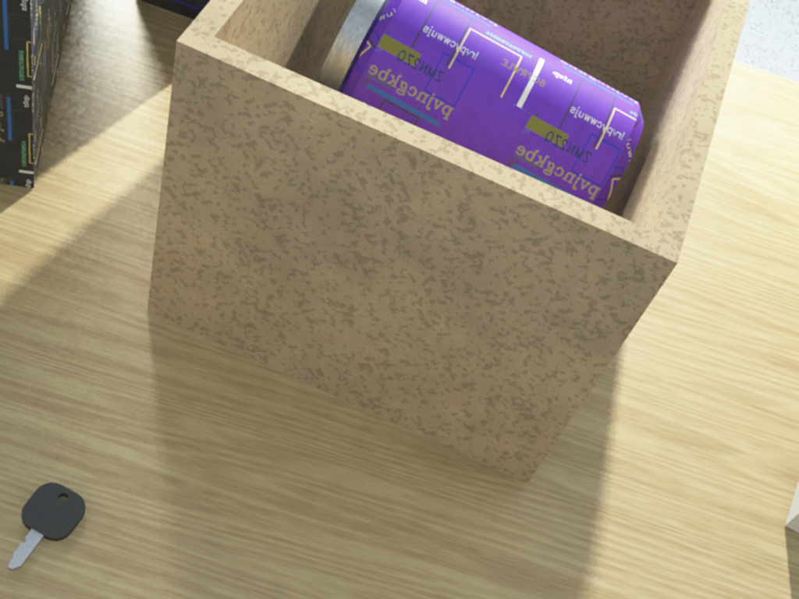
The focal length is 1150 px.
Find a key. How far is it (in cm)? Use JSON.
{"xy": [47, 519], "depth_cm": 47.8}
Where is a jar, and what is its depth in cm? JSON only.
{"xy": [484, 92], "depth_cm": 52.0}
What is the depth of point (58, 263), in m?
0.559
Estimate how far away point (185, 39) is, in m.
0.425
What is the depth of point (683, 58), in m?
0.600
